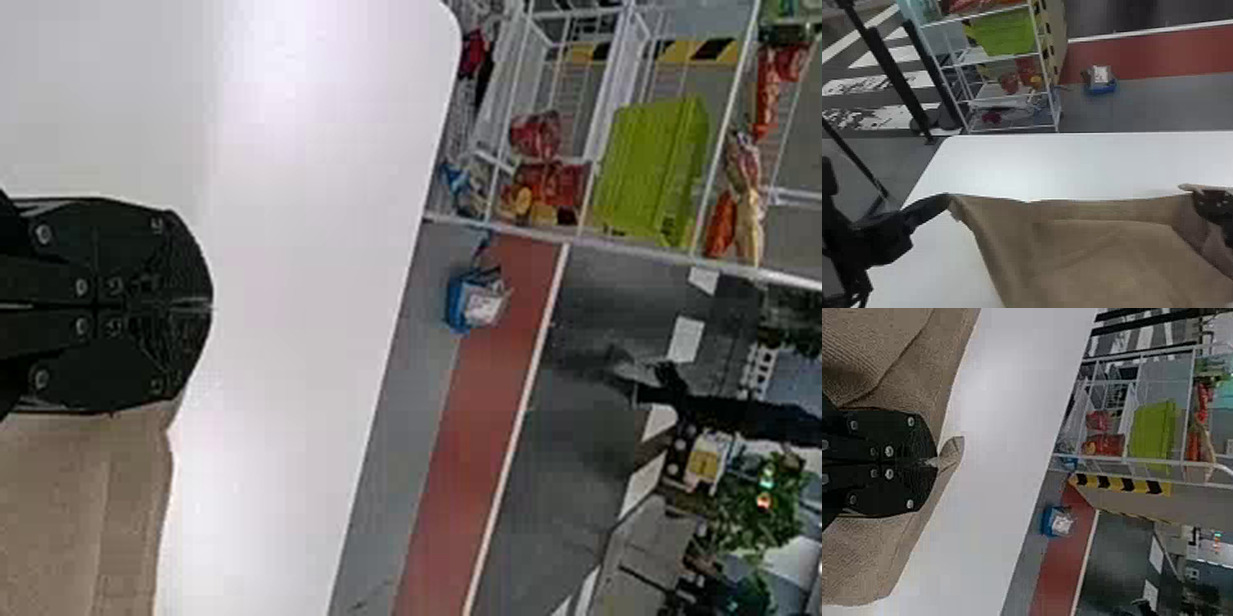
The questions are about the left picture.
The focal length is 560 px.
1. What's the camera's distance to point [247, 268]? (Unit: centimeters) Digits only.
46.0
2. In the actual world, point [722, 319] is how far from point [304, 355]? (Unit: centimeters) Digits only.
916.8
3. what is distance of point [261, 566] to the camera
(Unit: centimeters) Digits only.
56.4
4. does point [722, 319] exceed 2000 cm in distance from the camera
Nope
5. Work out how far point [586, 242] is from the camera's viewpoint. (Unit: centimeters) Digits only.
142.7
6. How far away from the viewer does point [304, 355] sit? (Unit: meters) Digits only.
0.539
